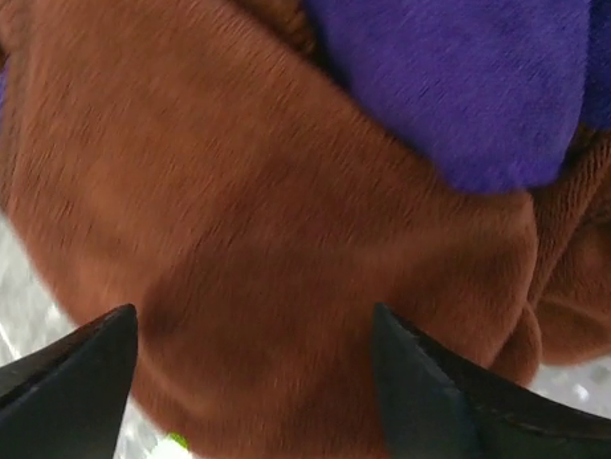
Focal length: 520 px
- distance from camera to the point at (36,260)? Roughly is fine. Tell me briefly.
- Along the camera's viewing axis, the point at (36,260) is 15 centimetres out.
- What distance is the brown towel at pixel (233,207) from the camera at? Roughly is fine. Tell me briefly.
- From the viewpoint of this photo, the brown towel at pixel (233,207) is 14 centimetres away.
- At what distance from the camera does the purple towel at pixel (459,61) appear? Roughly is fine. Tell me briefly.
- Along the camera's viewing axis, the purple towel at pixel (459,61) is 11 centimetres out.
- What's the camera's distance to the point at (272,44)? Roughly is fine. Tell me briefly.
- The depth of the point at (272,44) is 12 centimetres.
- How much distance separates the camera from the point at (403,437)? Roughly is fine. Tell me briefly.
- From where the picture was taken, the point at (403,437) is about 11 centimetres away.
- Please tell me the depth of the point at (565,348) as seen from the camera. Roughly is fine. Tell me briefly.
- Seen from the camera, the point at (565,348) lies at a depth of 18 centimetres.
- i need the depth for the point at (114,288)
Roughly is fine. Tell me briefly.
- The point at (114,288) has a depth from the camera of 15 centimetres.
